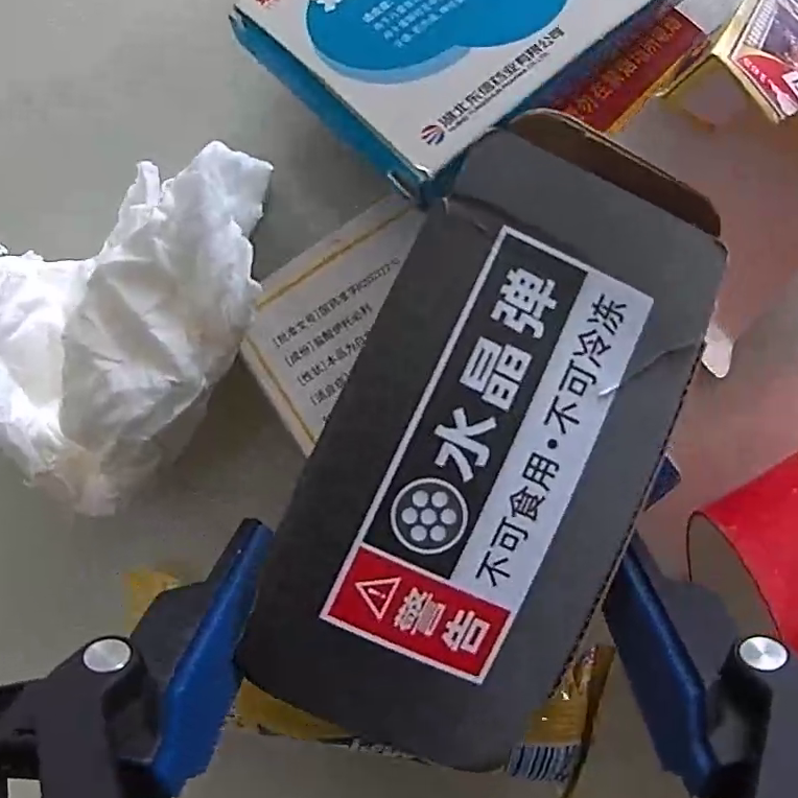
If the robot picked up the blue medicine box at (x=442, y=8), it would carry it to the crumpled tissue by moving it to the left in the frame.
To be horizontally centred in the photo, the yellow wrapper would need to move left.
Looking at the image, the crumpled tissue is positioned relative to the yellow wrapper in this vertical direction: up.
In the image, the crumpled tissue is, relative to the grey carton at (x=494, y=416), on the left.
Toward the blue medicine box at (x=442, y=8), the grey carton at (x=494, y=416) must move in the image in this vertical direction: up.
